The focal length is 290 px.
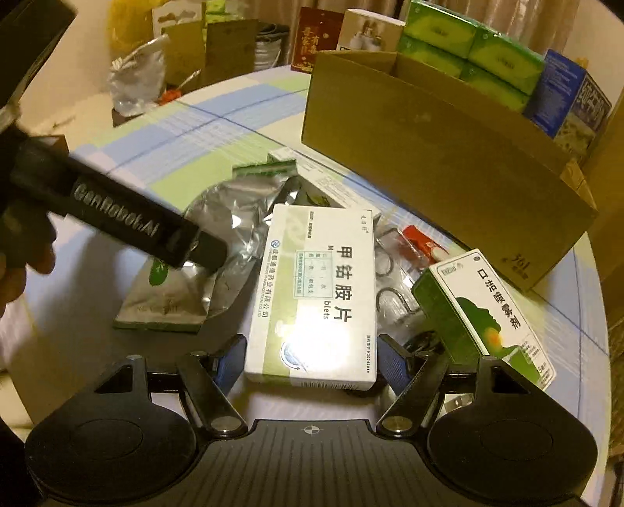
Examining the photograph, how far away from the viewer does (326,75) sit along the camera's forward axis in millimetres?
273

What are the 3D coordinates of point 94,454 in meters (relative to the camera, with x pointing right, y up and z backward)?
(-0.043, -0.037, -0.038)

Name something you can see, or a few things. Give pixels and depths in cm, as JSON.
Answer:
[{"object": "white medicine box", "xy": [318, 293], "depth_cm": 14.8}]

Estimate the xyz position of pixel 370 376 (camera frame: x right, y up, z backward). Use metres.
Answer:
(0.027, -0.048, -0.125)

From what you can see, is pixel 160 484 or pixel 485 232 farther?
pixel 485 232

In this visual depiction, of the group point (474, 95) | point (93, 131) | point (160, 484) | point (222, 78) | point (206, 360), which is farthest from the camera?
point (222, 78)

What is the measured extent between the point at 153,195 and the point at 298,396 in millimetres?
236

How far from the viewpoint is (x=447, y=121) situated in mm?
225

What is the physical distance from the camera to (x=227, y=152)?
0.325m

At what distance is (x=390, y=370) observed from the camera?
4.61 inches

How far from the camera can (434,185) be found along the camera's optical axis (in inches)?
10.89

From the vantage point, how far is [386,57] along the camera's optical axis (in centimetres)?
35.4

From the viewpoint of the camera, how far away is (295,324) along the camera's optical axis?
0.455ft

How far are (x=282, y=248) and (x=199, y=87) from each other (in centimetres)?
119.8

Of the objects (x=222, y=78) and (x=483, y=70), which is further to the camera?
(x=222, y=78)

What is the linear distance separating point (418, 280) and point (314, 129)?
0.247m

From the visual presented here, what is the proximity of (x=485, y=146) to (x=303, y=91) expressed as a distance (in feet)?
1.324

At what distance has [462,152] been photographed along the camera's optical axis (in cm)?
23.4
